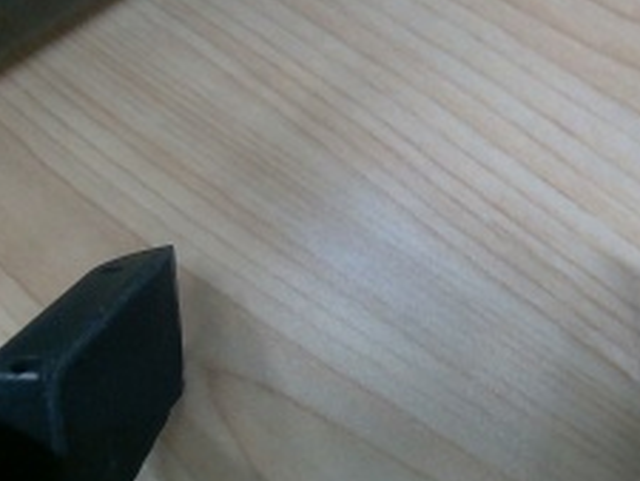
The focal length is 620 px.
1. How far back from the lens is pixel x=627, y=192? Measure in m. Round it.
0.12 metres
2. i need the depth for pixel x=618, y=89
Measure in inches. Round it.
5 inches
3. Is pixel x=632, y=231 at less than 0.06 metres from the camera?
no
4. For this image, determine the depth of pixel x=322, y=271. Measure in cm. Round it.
11 centimetres
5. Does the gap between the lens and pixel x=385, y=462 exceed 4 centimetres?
yes
